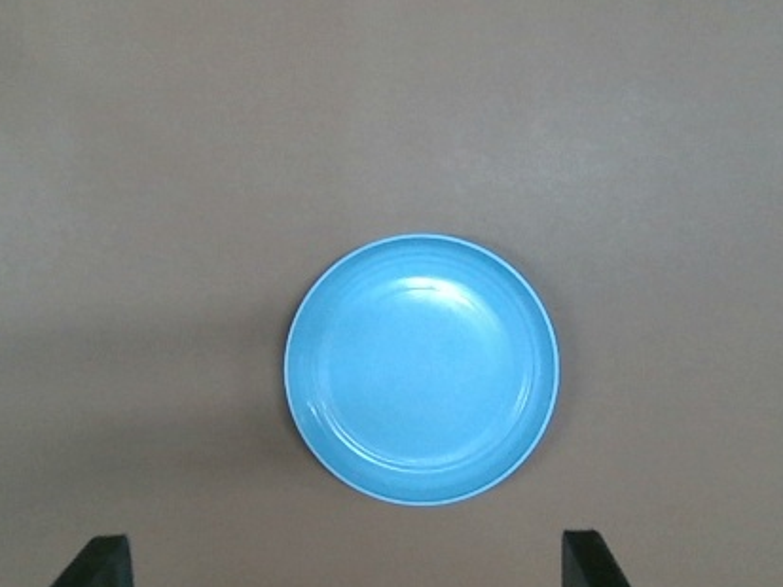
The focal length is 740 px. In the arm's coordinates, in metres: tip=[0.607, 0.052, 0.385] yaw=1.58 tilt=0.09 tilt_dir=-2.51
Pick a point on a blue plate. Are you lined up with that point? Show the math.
Blue plate: at (421, 353)
Spot straight below the gripper: (407, 335)
Error right in the image ≈ 0.011 m
Error up in the image ≈ -0.013 m
Image right, in the arm's axes = (cos(yaw), sin(yaw)) = (cos(1.58), sin(1.58)) = (-0.009, 1.000)
Image up, in the arm's axes = (-sin(yaw), cos(yaw)) = (-1.000, -0.009)
Move = error right · image right + error up · image up = 0.011 · (-0.009, 1.000) + (-0.013) · (-1.000, -0.009) = (0.013, 0.011) m
New position = tip + move = (0.607, 0.052) + (0.013, 0.011) = (0.620, 0.063) m
Distance to move = √(0.013² + 0.011²) = 0.017 m
Lined up (within 0.02 m)? 0.017 < 0.02, so yes
